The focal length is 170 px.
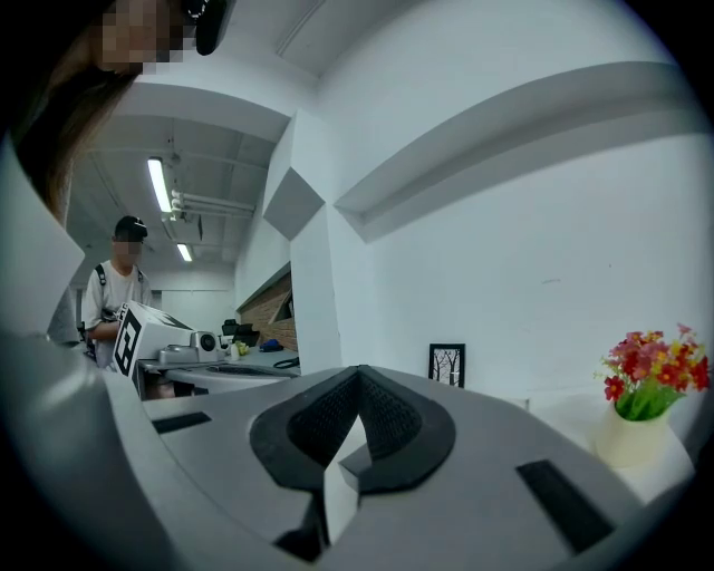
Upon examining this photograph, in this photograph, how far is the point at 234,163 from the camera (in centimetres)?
165.0

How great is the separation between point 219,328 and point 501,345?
620.9 centimetres

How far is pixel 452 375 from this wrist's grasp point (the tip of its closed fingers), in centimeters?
47.3

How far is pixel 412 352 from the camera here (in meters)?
0.56

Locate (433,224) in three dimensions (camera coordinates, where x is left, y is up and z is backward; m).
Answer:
(-0.246, 0.199, -0.517)

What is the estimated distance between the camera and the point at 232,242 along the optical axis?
3.55 metres

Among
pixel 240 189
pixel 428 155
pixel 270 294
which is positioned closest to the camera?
pixel 428 155

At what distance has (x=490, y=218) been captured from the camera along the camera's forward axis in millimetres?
389

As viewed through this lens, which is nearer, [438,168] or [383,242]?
[438,168]

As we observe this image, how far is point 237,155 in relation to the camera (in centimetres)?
157.0

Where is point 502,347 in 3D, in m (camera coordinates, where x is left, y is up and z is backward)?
(-0.385, -0.170, -0.358)

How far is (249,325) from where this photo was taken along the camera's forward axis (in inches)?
86.50

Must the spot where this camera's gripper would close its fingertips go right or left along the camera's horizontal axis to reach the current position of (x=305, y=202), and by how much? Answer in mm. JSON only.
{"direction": "left", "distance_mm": 231}

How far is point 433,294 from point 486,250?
0.21 meters

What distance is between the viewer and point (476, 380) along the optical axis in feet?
1.29

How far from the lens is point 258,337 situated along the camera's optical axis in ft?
7.24

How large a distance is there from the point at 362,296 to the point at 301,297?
1.040 feet

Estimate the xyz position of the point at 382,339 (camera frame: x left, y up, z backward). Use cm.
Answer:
(-9.2, -22.5, -66.2)

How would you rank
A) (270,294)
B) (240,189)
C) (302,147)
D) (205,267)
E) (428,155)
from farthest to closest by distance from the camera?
(205,267), (240,189), (270,294), (302,147), (428,155)

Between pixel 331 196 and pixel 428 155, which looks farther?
pixel 331 196

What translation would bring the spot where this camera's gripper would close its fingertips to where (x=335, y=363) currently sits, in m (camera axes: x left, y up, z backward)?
(0.081, -0.231, -0.466)

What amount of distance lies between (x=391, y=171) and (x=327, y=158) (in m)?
0.39

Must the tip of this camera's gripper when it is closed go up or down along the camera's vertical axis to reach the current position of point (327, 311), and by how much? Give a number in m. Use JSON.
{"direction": "down", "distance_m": 0.048}

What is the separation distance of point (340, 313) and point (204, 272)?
601.8cm

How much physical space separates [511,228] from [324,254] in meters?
0.61

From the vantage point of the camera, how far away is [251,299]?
2.53 metres

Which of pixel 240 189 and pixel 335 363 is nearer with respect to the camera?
pixel 335 363
